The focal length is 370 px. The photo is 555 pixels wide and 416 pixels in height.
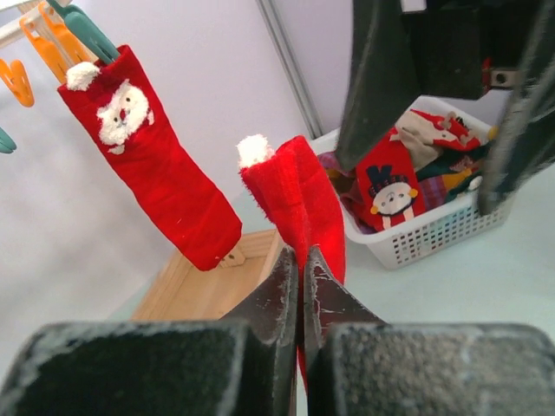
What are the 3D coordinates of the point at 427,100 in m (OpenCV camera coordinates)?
(0.283, -0.201, 0.677)

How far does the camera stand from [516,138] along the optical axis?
5.06 inches

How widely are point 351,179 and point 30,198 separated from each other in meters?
0.514

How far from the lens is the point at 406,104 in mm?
215

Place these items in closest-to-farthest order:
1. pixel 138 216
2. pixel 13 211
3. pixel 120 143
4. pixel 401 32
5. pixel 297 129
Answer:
pixel 401 32 < pixel 120 143 < pixel 13 211 < pixel 138 216 < pixel 297 129

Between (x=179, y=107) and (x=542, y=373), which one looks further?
(x=179, y=107)

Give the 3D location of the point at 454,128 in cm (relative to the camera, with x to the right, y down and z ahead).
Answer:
(27.3, -12.2, 55.2)

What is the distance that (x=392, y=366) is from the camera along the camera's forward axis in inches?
1.23

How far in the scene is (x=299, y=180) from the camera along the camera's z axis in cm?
14.3

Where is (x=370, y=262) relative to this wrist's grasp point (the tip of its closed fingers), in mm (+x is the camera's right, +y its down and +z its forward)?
(134, 65, 416)

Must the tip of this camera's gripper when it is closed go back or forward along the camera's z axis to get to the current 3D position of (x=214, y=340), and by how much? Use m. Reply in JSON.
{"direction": "back", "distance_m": 0.115}

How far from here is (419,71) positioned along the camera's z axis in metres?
0.212

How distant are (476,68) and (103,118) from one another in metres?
0.268

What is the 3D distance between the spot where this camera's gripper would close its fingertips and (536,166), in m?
0.102

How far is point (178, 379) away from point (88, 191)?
724 mm

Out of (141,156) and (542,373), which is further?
(141,156)

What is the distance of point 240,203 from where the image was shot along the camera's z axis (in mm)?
883

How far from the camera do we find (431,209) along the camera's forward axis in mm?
483

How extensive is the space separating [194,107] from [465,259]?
601 millimetres

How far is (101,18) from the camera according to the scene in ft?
2.157

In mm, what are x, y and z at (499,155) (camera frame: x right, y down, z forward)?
(82, -19, 130)

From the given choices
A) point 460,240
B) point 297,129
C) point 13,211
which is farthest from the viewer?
point 297,129

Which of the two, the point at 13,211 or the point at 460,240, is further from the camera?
the point at 13,211

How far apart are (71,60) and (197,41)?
41.3cm

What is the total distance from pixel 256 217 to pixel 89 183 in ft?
1.043

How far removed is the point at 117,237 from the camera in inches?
28.55

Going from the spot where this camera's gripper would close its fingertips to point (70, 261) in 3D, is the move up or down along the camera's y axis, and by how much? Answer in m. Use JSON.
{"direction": "down", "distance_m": 0.075}
